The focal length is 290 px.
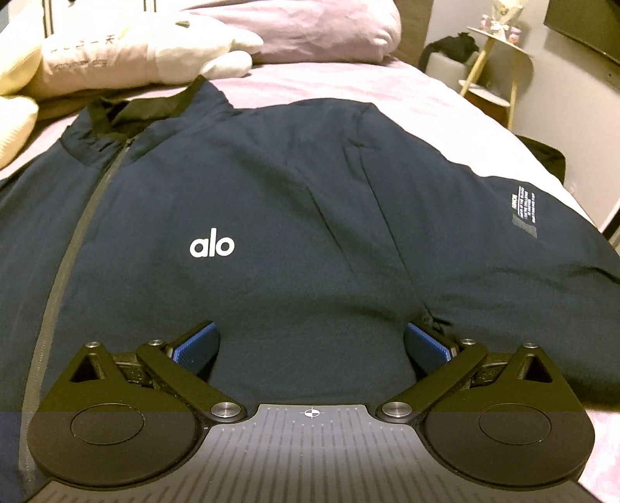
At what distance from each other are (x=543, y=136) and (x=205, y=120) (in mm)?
1933

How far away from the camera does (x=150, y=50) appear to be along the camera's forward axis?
0.33m

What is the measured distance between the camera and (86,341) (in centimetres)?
11.4

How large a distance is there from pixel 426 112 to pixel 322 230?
31.4cm

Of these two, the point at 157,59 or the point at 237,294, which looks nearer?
the point at 237,294

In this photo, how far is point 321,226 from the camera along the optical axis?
0.518ft

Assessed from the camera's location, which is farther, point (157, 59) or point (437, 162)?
point (157, 59)

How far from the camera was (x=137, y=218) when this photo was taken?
0.17 meters

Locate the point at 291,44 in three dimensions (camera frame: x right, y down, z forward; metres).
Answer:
(-0.040, -0.419, 0.463)

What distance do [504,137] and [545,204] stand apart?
22.6 centimetres

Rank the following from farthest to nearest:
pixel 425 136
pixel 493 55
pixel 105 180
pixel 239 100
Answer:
pixel 493 55
pixel 239 100
pixel 425 136
pixel 105 180

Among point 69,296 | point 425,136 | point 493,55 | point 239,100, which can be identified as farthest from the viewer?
point 493,55

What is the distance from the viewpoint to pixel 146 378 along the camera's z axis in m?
0.08

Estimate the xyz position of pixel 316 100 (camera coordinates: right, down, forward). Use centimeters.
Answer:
(0.5, -15.4, 25.9)

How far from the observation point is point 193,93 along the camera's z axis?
0.27m

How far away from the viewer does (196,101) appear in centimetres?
26.4

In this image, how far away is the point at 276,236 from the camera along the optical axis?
0.507ft

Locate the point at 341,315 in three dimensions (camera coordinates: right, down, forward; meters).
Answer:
(0.013, 0.026, 0.123)

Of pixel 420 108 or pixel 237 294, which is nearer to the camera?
pixel 237 294

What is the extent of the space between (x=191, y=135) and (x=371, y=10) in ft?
1.75

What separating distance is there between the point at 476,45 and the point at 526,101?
65.3 cm

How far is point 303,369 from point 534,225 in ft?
0.63

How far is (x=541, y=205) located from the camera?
19.4 centimetres
